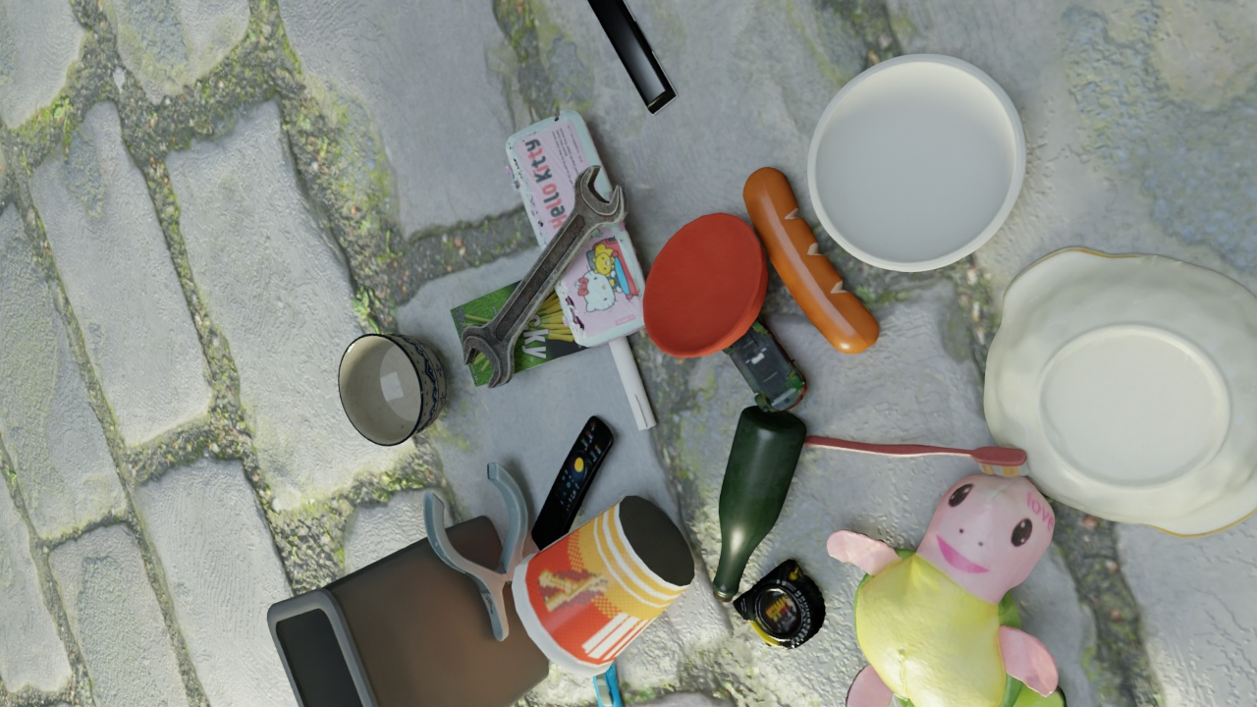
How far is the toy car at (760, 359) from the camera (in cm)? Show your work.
Edges: (742, 336), (793, 407)
Actual span across the view ≈ 7.1 cm
Span in pixels = sqrt((793 - 742)^2 + (407 - 336)^2) = 87 px
Focal length ≈ 900 px
Depth = focal length * actual span / span in pixels = 900 * 7.1 / 87 = 73.4 cm
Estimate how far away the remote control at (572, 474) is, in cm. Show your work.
Edges: (604, 422), (540, 549)
Actual span across the view ≈ 13.6 cm
Span in pixels = sqrt((604 - 540)^2 + (549 - 422)^2) = 142 px
Depth = focal length * actual span / span in pixels = 900 * 13.6 / 142 = 86.2 cm
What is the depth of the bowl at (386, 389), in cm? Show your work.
Edges: (392, 334), (392, 446)
Actual span across the view ≈ 11.5 cm
Span in pixels = 446 - 334 = 112 px
Depth = focal length * actual span / span in pixels = 900 * 11.5 / 112 = 92.4 cm
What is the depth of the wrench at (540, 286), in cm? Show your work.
Edges: (620, 185), (488, 362)
Actual span across the view ≈ 19.1 cm
Span in pixels = sqrt((620 - 488)^2 + (362 - 185)^2) = 221 px
Depth = focal length * actual span / span in pixels = 900 * 19.1 / 221 = 77.8 cm
